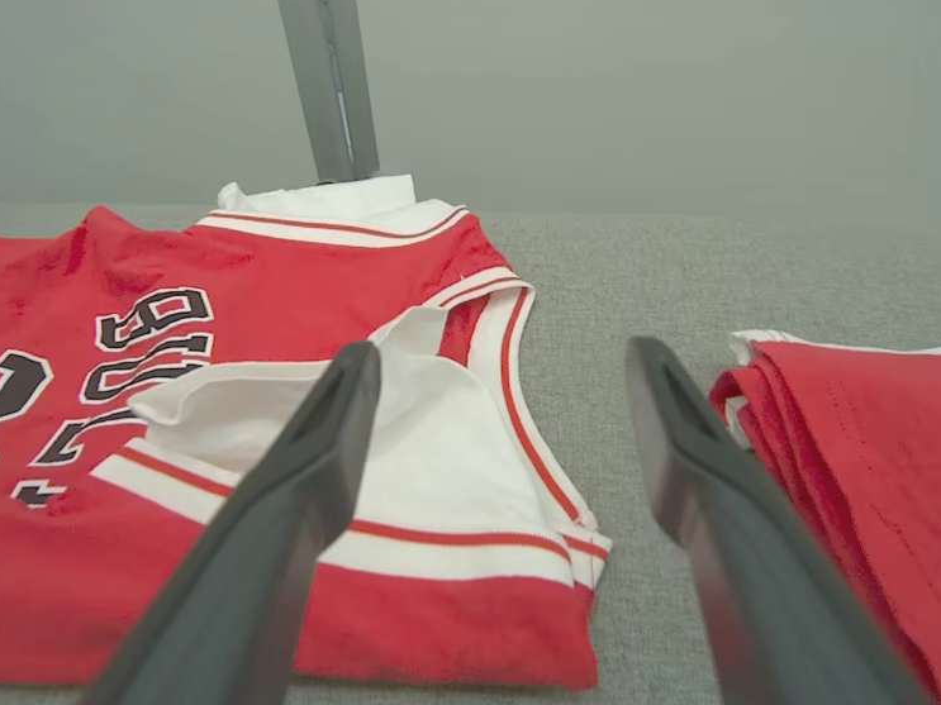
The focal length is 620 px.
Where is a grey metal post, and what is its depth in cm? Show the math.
Position in the image: (317, 19)
Endpoints: (283, 20), (356, 10)
Span in pixels = √((356 - 283)² + (20 - 10)²) = 74 px
True span ≈ 6.9 cm
Distance = focal length · true span / span in pixels = 620 · 6.9 / 74 = 57.8 cm
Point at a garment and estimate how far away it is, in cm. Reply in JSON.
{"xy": [50, 423], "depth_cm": 24.1}
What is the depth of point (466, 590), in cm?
16.8
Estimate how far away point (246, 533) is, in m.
0.07
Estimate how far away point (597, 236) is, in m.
0.34
